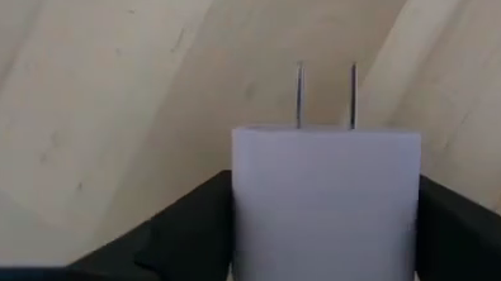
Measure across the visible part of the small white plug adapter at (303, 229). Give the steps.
Physical span ~ 3.9 cm
Edges: (234, 226), (414, 234)
Span in pixels = sqrt((414 - 234)**2 + (234 - 226)**2) = 180 px
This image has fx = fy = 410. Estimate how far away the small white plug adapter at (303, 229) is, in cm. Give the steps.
Distance from the camera = focal length * physical span / span in pixels = 410 * 3.9 / 180 = 8.9 cm
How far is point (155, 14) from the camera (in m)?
0.114
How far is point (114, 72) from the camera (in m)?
0.116
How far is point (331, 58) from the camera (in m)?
0.109
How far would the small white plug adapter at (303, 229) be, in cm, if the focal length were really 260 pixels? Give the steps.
Distance from the camera = focal length * physical span / span in pixels = 260 * 3.9 / 180 = 5.6 cm
